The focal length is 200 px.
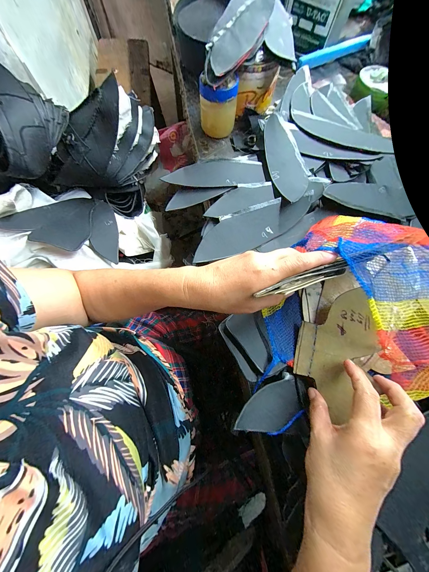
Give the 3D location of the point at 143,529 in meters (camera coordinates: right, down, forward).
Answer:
(-0.068, 0.232, 0.189)

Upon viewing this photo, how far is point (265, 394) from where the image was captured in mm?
254

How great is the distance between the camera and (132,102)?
0.461 m

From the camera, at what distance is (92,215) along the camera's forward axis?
497 millimetres

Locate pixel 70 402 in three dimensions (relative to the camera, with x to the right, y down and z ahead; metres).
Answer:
(-0.139, 0.112, 0.192)

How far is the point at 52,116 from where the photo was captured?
0.444 meters

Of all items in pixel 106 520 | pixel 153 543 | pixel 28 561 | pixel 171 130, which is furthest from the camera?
pixel 171 130

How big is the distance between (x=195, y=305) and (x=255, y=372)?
0.127 meters

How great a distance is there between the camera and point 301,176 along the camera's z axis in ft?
1.172

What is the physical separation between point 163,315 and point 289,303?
1.138 feet

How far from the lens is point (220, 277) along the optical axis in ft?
0.694

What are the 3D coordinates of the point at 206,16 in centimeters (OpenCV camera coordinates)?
(-2.1, -71.6, 52.6)

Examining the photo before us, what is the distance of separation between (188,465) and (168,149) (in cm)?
83.2

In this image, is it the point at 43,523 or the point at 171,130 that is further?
the point at 171,130

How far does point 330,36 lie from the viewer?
52.8 cm

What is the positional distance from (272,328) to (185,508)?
40.0 cm

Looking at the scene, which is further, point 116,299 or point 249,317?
point 249,317

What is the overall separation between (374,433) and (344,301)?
5.58 inches

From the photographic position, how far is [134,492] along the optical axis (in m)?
0.199

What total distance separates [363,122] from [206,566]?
4.019ft

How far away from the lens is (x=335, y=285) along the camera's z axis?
29.3cm

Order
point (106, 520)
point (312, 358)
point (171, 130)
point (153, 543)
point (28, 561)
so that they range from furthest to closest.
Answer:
point (171, 130), point (153, 543), point (312, 358), point (106, 520), point (28, 561)

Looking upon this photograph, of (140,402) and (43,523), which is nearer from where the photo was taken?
(43,523)
